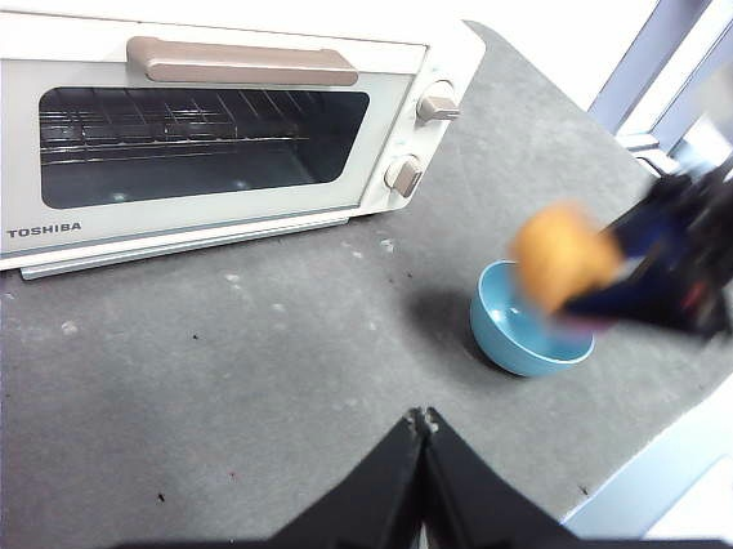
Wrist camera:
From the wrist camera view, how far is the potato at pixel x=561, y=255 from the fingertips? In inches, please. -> 9.7 in
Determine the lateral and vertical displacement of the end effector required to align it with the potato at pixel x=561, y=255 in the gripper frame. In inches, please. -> 3.2 in to the right and 0.8 in down
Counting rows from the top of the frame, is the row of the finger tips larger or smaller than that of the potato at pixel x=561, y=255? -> larger
